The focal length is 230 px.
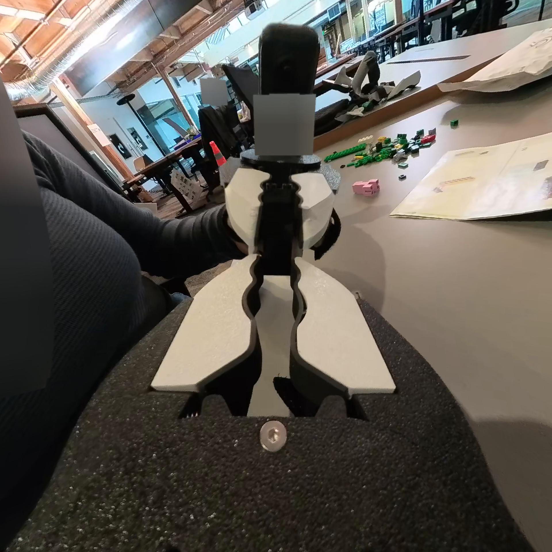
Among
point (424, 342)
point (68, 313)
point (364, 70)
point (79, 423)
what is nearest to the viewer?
point (79, 423)

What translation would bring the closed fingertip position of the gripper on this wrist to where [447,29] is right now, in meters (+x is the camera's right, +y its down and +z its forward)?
(2.374, -3.409, 3.068)

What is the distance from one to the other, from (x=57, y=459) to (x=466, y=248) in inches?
16.20

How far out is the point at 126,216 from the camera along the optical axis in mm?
333

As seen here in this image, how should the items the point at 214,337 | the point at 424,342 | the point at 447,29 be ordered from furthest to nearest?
1. the point at 447,29
2. the point at 424,342
3. the point at 214,337

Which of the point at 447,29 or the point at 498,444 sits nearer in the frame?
the point at 498,444

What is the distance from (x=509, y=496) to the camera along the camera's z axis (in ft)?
0.353

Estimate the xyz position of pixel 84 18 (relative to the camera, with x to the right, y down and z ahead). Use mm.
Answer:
(-3022, -4054, 3647)

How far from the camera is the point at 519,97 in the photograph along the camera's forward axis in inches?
15.59

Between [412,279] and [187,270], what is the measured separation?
312 mm

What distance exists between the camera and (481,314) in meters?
0.170

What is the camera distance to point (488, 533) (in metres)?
0.038

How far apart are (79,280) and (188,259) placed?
14.5cm

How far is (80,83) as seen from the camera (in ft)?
14.573

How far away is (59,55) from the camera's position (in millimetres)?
3816

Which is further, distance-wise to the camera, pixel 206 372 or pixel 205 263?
pixel 205 263

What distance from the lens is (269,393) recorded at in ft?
0.633

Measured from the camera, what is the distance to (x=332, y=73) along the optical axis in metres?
2.381

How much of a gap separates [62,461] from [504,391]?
19.9cm

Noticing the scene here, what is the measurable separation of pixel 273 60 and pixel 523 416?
27.4 cm

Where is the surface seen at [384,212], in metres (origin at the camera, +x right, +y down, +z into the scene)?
(0.147, -0.087, 0.314)

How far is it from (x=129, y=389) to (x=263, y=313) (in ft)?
0.682

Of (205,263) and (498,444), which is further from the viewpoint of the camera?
(205,263)

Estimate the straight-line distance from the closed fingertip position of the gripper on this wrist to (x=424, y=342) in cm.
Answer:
12.9

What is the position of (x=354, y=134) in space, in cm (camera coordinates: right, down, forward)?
(21.7, -39.2, 64.0)

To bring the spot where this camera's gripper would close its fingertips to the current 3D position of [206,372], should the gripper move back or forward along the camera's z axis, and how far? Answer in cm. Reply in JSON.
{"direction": "back", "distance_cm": 7.7}

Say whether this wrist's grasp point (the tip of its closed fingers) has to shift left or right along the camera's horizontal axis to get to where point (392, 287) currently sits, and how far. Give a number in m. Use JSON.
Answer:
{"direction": "right", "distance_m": 0.111}
